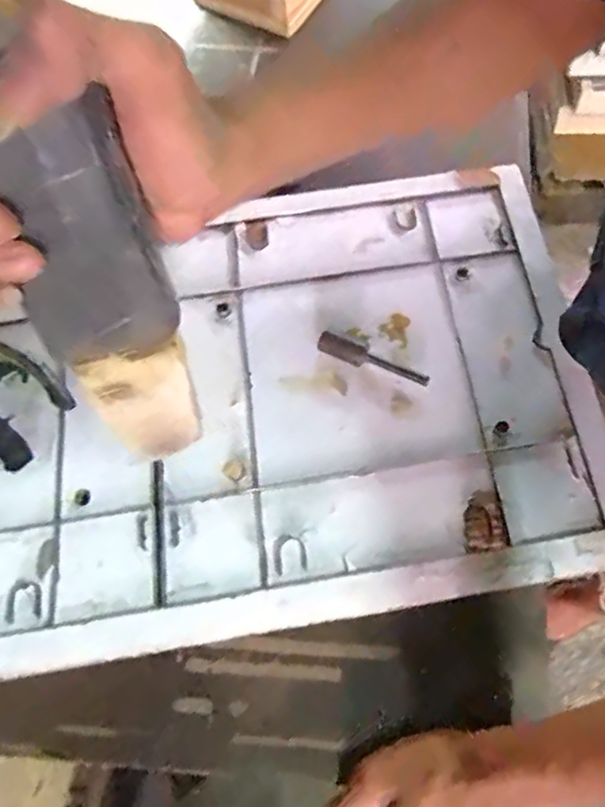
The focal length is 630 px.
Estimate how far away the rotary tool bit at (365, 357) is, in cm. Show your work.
Edges: (318, 338), (428, 383)
True span: about 8.6 cm
Span in pixels = sqrt((428 - 318)^2 + (383 - 338)^2) = 119 px
Distance from the camera = focal length * true span / span in pixels = 630 * 8.6 / 119 = 45.5 cm
